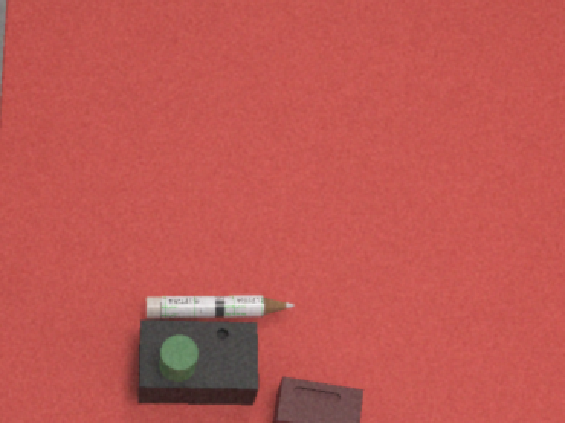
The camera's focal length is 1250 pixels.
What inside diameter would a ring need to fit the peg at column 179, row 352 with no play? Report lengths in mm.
Approximately 29 mm
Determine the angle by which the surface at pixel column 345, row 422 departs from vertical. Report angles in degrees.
Approximately 89°
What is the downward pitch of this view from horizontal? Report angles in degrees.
Approximately 62°
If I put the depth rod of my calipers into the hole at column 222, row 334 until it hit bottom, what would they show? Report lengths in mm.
Approximately 8 mm
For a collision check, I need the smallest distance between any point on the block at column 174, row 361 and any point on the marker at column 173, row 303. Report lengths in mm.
Approximately 15 mm
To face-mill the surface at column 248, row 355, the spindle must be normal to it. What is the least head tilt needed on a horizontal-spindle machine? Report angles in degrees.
Approximately 90°
